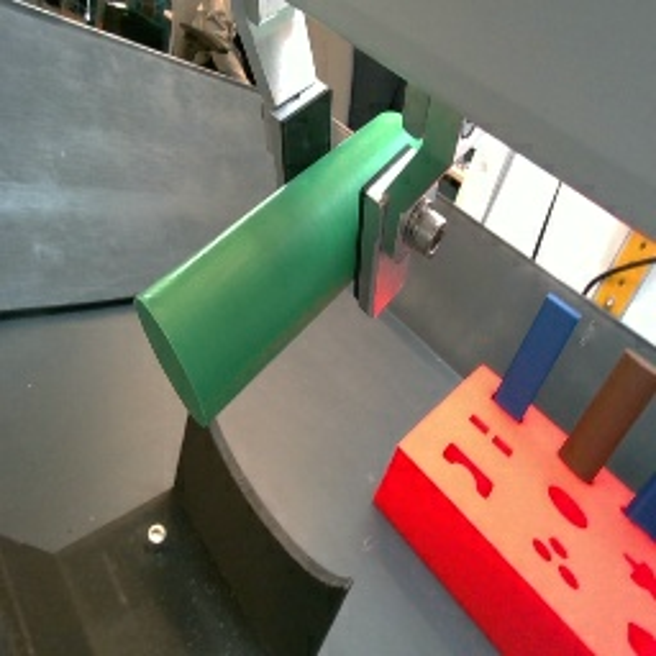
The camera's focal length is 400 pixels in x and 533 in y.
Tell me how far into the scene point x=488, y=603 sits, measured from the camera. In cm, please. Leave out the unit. 28.1
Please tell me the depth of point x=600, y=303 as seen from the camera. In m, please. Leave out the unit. 0.523
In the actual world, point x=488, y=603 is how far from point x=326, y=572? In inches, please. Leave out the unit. 6.3
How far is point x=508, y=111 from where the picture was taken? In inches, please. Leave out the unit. 2.5
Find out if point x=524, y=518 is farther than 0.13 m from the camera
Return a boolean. true
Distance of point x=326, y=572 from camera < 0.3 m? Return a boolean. true
